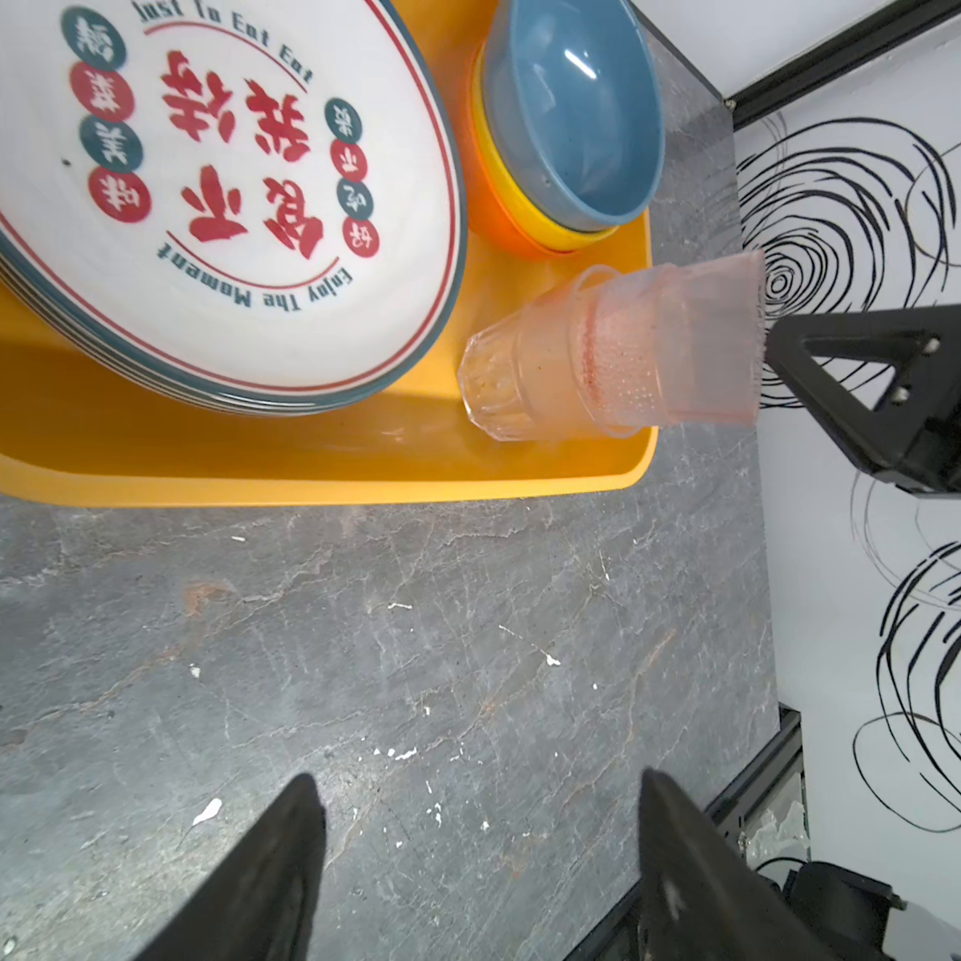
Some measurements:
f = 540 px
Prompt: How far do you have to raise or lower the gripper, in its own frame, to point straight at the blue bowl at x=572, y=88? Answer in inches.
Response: 5.5 in up

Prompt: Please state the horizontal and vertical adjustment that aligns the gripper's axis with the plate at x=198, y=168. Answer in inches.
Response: 4.2 in left, 3.9 in up

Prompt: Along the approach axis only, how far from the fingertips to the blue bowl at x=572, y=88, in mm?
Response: 298 mm

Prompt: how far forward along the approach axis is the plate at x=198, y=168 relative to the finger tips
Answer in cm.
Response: 17.4 cm

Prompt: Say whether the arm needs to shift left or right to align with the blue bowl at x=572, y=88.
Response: right

